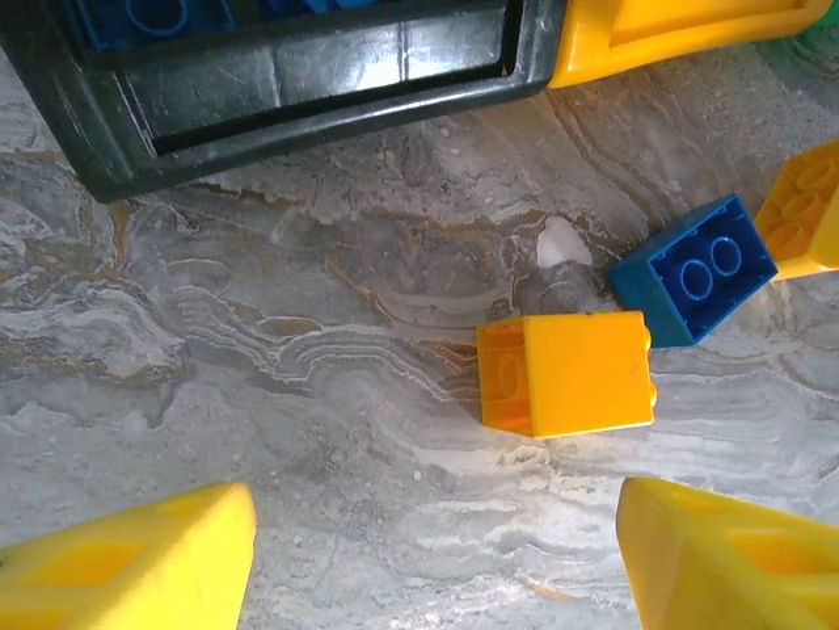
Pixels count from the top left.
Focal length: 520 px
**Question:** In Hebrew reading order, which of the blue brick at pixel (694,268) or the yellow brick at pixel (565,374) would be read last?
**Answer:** the yellow brick

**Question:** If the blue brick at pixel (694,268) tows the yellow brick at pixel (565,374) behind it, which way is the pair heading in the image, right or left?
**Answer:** right

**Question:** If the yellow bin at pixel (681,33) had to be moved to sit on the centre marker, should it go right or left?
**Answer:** left

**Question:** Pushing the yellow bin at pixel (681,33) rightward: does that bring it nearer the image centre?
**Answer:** no

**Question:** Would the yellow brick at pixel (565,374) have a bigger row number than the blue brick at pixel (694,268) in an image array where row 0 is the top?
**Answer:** yes

